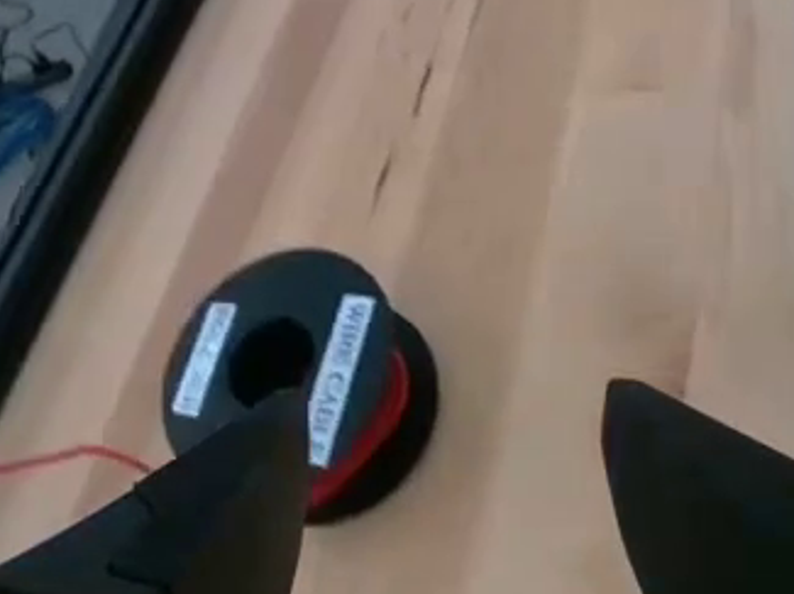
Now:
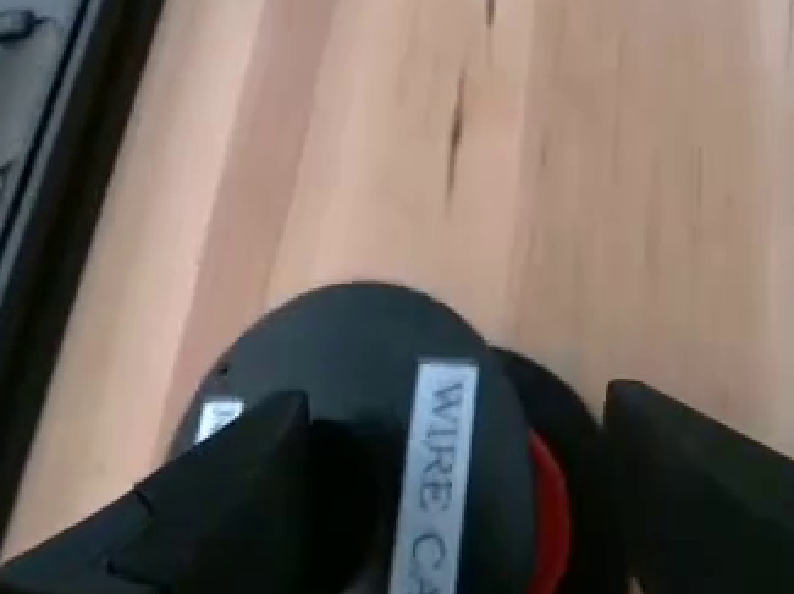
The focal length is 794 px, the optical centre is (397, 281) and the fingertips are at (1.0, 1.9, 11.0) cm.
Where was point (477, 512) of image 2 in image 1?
[362, 367]
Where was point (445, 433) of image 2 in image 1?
[351, 328]
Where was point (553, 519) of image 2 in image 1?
[398, 385]
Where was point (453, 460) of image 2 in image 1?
[353, 340]
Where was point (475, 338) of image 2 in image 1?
[376, 285]
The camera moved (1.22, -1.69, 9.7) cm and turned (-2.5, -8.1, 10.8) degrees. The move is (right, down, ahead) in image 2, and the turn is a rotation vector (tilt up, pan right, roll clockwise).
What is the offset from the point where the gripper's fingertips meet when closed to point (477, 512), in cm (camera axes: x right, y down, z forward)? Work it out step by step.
Match in image 1: (362, 367)
Lens distortion: small
Without the rotation = (362, 367) rotated by (2.5, 8.1, -10.8) degrees = (487, 327)
Disparity in y = 327 - 512 = -185 px
Pixels from centre = 327 - 281 = 46 px
Depth = (focal length * move down - pixels from centre * move ahead) / disparity = (794 * (-1.69) - 46 * 9.7) / (-185) = (-1341.86 - 446.2) / (-185) = -1788.06 / (-185) = 9.7 cm
Right of the camera = (x - centre x) * depth / focal length = (477 - 397) * 9.7 / 794 = 1.0 cm
Down from the camera = (y - centre y) * depth / focal length = (512 - 281) * 9.7 / 794 = 2.8 cm
From the fingertips = (right, down, depth) - fingertips = (1.0, 2.8, 9.7) - (1.0, 1.9, 11.0) = (0.0, 0.9, -1.3) cm
Between the fingers? yes
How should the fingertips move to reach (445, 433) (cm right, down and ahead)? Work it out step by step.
Match in image 1: (351, 328)
Lens distortion: small
Without the rotation = (351, 328) rotated by (2.5, 8.1, -10.8) degrees = (469, 291)
Disparity in y = 291 - 433 = -142 px
Pixels from centre = 291 - 281 = 10 px
Depth = (focal length * move down - pixels from centre * move ahead) / disparity = (794 * (-1.69) - 10 * 9.7) / (-142) = (-1341.86 - 97) / (-142) = -1438.86 / (-142) = 10.1 cm
Right of the camera = (x - centre x) * depth / focal length = (445 - 397) * 10.1 / 794 = 0.6 cm
Down from the camera = (y - centre y) * depth / focal length = (433 - 281) * 10.1 / 794 = 1.9 cm
From the fingertips = (right, down, depth) - fingertips = (0.6, 1.9, 10.1) - (1.0, 1.9, 11.0) = (-0.4, 0.0, -0.9) cm
Between the fingers? yes
